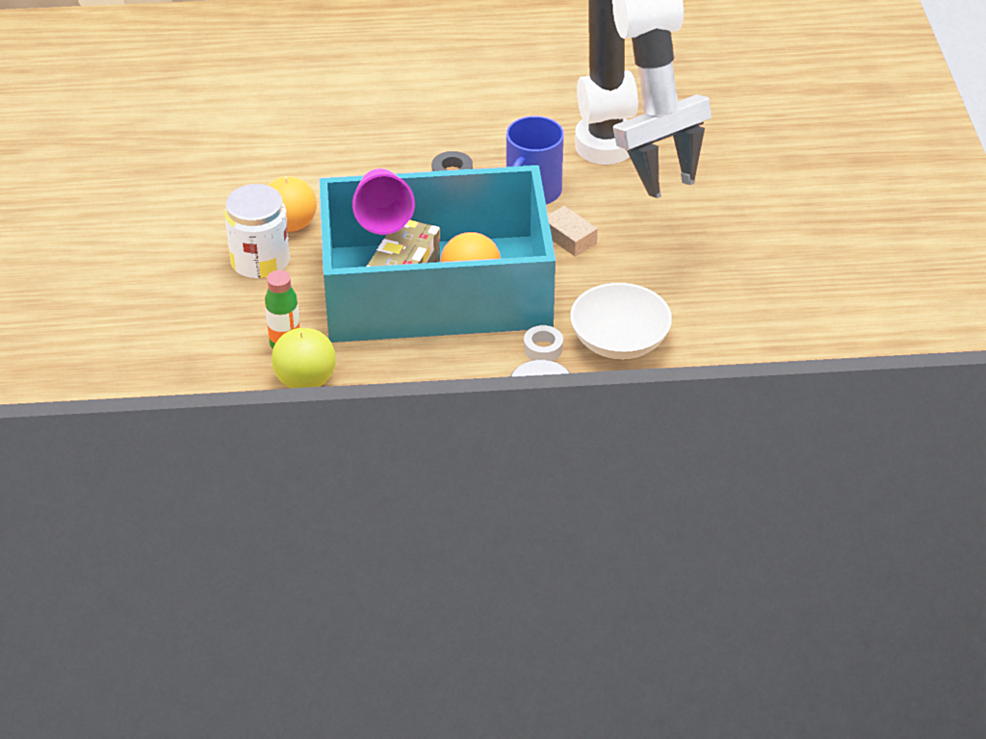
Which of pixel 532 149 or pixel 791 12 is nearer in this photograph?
pixel 532 149

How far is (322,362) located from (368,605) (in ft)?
1.171

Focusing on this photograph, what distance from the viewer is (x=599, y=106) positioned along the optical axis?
9.069ft

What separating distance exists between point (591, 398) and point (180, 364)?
712mm

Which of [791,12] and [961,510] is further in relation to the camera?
[791,12]

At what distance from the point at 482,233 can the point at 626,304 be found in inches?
9.70

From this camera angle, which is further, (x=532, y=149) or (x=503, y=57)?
(x=503, y=57)

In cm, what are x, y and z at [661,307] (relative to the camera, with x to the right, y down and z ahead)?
(22.3, -8.2, 255.8)

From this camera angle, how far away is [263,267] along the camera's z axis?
2.630 metres

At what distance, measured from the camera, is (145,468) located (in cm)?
205.8

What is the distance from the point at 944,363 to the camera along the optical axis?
2049 mm

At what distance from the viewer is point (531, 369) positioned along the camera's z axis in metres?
2.473

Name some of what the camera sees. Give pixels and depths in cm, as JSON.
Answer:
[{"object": "box", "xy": [571, 231], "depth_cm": 267.9}, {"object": "bottle", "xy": [280, 306], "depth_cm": 249.0}]

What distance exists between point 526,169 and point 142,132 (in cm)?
63.0

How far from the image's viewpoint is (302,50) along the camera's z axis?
3.040 m

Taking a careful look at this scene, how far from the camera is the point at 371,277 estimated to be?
8.156 feet

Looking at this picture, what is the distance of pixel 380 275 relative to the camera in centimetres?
248.5

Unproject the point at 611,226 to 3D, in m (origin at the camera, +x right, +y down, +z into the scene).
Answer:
(0.168, -0.202, 2.732)
